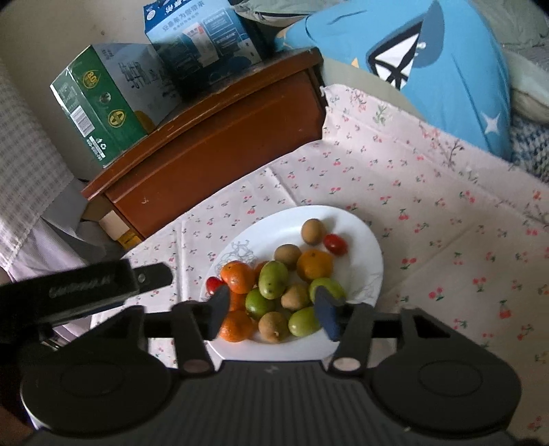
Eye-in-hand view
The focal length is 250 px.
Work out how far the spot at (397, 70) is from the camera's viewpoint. approximately 19.8 cm
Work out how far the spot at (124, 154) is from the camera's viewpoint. approximately 36.0 cm
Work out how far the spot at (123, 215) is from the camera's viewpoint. approximately 44.4 cm
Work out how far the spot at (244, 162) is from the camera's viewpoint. approximately 44.3 cm
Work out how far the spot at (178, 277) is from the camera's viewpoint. approximately 35.1 cm
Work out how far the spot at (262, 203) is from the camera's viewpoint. approximately 38.5 cm
